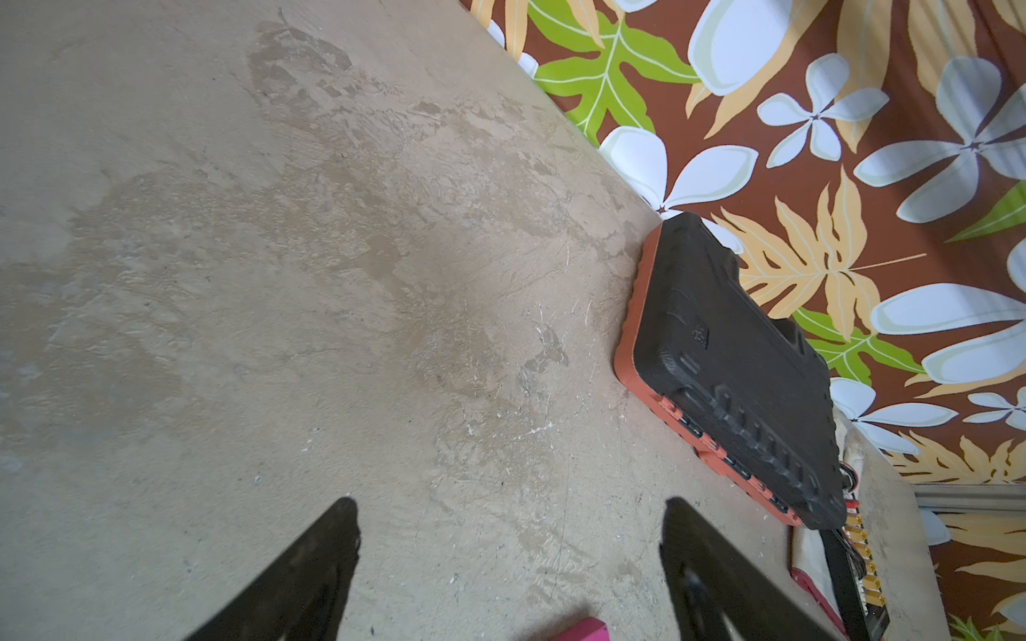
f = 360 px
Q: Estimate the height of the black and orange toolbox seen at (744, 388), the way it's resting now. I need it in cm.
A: 6.1
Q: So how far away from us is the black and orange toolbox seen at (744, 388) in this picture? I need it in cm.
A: 30.5
